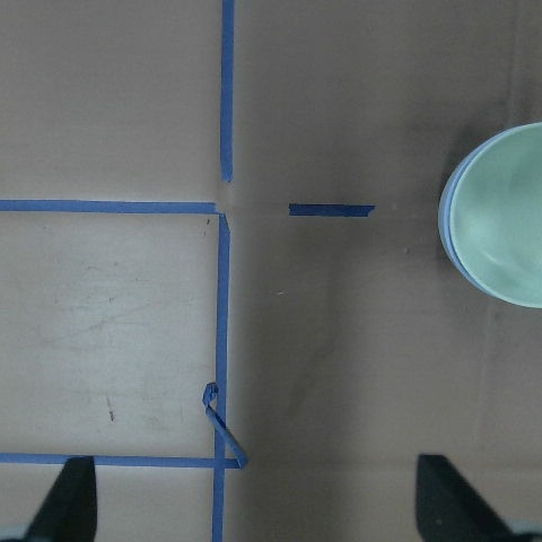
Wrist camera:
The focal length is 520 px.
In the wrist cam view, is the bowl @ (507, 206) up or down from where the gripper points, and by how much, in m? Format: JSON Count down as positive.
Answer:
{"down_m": -0.084}
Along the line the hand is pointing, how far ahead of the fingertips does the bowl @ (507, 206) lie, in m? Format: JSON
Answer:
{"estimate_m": 0.292}
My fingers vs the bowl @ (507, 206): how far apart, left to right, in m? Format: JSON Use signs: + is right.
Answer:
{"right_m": 0.233}
